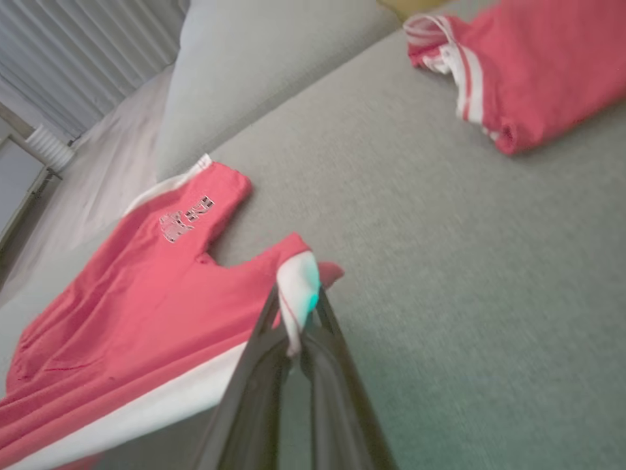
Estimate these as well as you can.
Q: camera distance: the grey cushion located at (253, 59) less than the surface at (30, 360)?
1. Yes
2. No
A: 2
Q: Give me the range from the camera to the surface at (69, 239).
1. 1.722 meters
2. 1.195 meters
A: 1
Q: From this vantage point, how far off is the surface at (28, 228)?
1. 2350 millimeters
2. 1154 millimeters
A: 1
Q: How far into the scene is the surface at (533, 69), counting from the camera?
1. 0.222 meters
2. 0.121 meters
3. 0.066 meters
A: 1
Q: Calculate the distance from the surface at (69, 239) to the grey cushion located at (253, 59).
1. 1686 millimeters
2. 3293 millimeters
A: 1
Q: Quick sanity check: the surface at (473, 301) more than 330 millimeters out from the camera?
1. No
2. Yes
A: 1
